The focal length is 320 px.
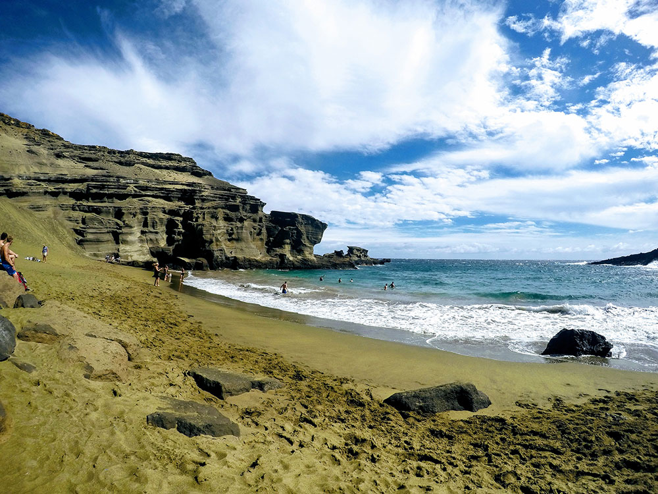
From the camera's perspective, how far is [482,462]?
448 cm

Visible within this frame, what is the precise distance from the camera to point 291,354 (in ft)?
30.3

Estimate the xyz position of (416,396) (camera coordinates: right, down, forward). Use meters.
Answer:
(1.73, 2.94, 6.31)

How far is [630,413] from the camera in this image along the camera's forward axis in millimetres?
6234

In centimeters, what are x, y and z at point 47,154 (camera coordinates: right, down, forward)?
(-4619, -1514, 5256)

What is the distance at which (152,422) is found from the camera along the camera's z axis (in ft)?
13.6

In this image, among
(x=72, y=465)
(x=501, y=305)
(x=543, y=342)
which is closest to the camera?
(x=72, y=465)

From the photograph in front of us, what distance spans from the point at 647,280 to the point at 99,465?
2534 inches

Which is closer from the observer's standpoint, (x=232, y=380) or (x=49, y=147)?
(x=232, y=380)

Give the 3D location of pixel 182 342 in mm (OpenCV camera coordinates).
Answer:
(-3835, 2491, 8406)

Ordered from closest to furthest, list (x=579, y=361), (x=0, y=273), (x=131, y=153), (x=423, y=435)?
(x=423, y=435) → (x=0, y=273) → (x=579, y=361) → (x=131, y=153)

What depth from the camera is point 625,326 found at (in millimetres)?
14641

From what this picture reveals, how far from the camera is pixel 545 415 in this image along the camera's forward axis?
20.4ft

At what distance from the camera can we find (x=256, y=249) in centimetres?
6316

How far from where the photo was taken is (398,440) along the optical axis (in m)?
4.98

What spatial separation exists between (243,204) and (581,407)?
2502 inches

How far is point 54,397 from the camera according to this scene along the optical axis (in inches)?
161

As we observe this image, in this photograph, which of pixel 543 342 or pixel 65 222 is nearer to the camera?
pixel 543 342

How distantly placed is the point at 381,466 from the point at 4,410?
4358mm

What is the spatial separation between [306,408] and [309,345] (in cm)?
466

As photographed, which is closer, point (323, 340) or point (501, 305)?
point (323, 340)

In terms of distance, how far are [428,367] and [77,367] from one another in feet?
25.8

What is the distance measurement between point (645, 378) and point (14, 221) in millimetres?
40027
